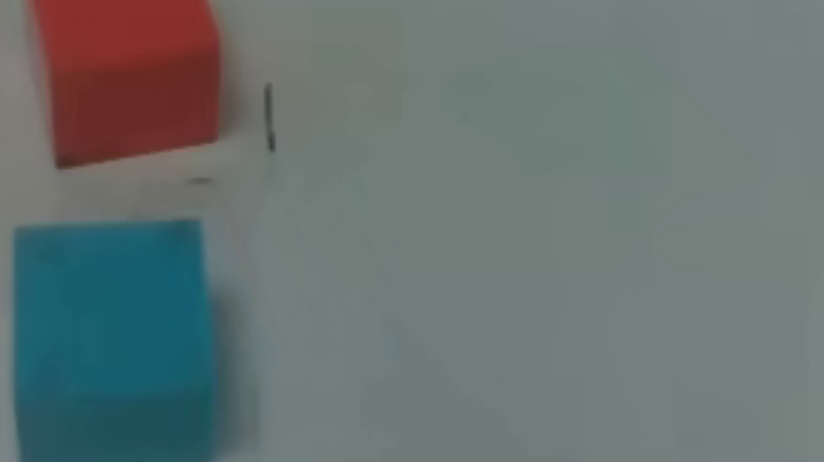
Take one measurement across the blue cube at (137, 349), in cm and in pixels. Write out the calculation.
Physical size ≈ 4.0 cm
Edges: (16, 354), (214, 347)
Apparent size = √((214 - 16)² + (354 - 347)²) = 198 px
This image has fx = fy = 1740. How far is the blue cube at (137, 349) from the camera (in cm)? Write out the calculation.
Depth = focal length · physical size / apparent size = 1740 · 4.0 / 198 = 35.2 cm
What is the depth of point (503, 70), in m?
0.47
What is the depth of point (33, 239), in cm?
37.1
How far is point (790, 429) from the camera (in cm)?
40.9
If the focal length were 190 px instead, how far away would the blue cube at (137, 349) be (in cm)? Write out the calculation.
Depth = focal length · physical size / apparent size = 190 · 4.0 / 198 = 3.8 cm
